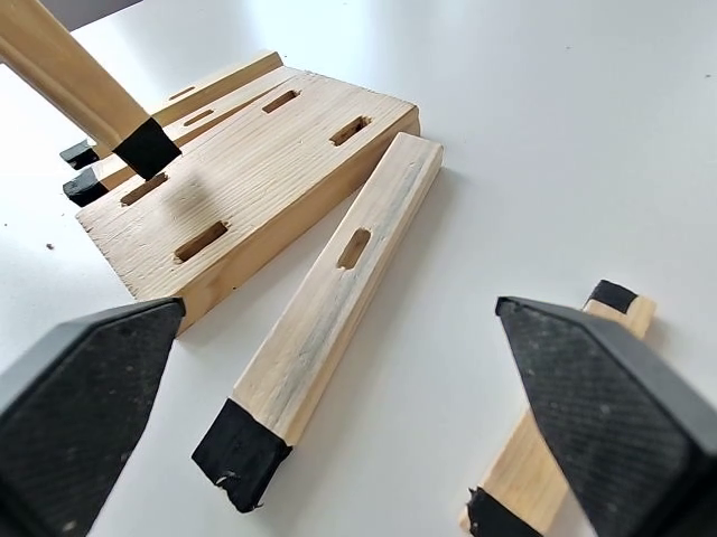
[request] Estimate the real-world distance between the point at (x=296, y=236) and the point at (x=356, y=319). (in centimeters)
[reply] ~7.9 cm.
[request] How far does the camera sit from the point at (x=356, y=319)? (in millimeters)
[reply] ~171 mm.
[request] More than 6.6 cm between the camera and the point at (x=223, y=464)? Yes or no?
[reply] Yes.
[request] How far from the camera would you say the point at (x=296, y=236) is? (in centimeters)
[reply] ~22.0 cm.
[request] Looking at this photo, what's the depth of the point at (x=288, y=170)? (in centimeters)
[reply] ~22.4 cm.
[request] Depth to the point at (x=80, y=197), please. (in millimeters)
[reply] ~255 mm.
